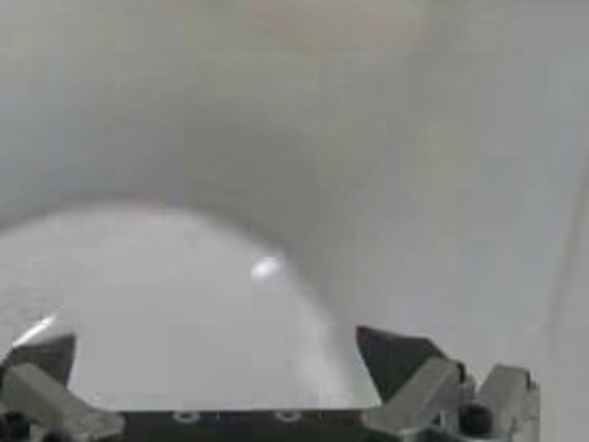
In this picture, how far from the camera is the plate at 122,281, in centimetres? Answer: approx. 41.1 centimetres
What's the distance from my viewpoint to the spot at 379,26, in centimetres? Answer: approx. 26.1 centimetres
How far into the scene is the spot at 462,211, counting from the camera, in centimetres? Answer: approx. 52.9 centimetres
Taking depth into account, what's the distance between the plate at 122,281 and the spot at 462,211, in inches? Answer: approx. 10.0 inches
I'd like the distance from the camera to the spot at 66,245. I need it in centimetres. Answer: approx. 38.8 centimetres
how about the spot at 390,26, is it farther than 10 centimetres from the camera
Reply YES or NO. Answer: YES
